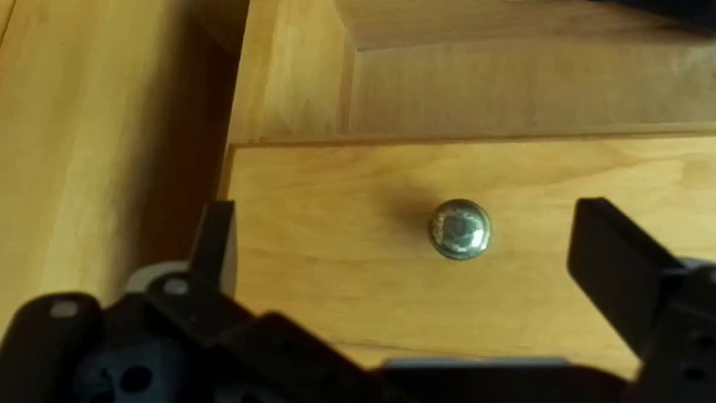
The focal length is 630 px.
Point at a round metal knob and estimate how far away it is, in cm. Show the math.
Location: (460, 230)
Endpoints: (427, 230), (491, 230)
Apparent size = 491 - 427 = 64 px
Actual size ≈ 2.1 cm
Distance = focal length · actual size / apparent size = 630 · 2.1 / 64 = 20.7 cm
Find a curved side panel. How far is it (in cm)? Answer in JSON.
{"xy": [21, 186], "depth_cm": 29.7}
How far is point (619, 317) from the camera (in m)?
0.137
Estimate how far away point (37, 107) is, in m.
0.308
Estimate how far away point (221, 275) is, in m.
0.127
